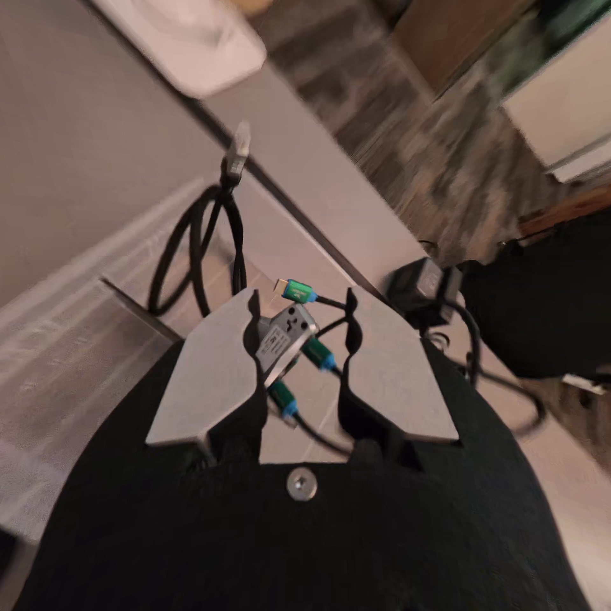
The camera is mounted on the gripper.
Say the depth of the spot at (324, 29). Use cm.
164.0
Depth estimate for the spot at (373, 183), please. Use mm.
1557
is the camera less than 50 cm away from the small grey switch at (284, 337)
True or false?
true
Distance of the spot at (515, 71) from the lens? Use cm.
318.6
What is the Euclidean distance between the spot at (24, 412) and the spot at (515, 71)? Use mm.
5091
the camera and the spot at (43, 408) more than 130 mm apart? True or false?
true
